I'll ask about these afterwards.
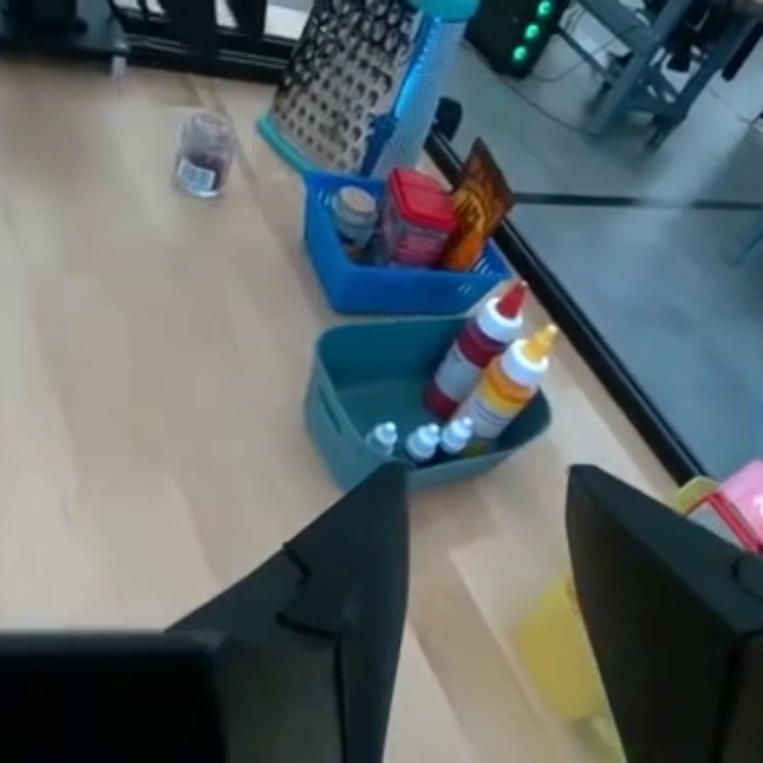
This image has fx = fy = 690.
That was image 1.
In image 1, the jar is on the left.
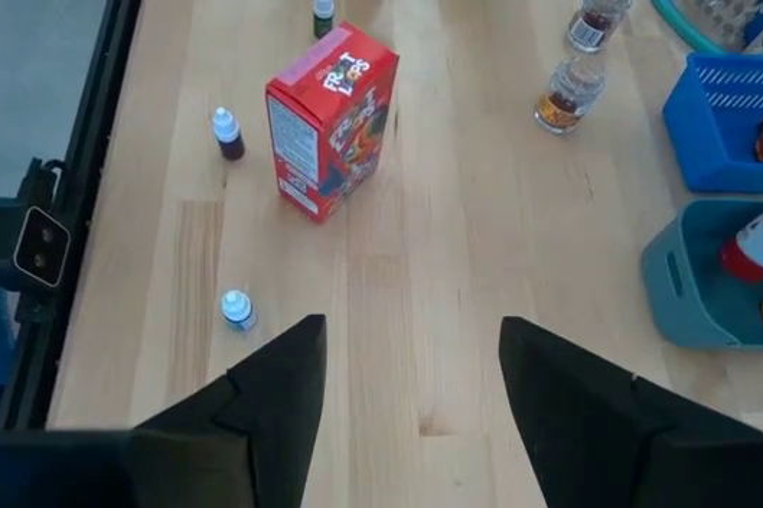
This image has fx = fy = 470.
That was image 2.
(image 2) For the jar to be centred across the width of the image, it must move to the left.
